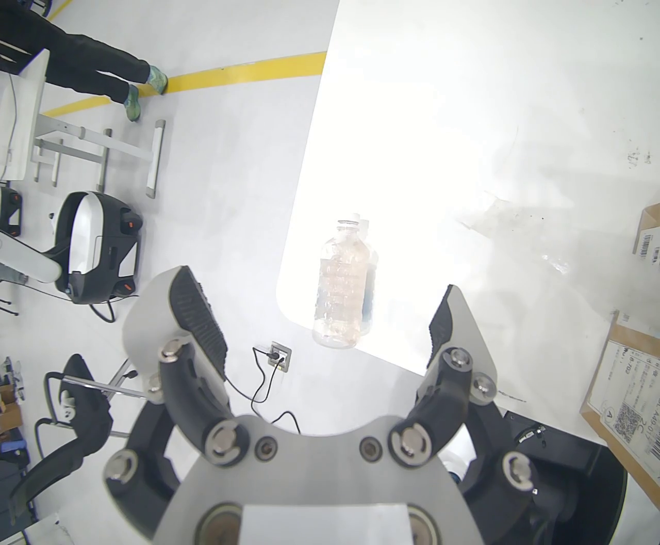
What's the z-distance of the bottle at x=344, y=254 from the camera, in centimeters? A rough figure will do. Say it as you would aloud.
Thirty-four centimetres.
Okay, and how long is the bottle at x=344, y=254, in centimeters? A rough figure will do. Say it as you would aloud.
Eighteen centimetres.
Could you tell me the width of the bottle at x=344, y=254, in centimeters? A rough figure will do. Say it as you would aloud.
Six centimetres.
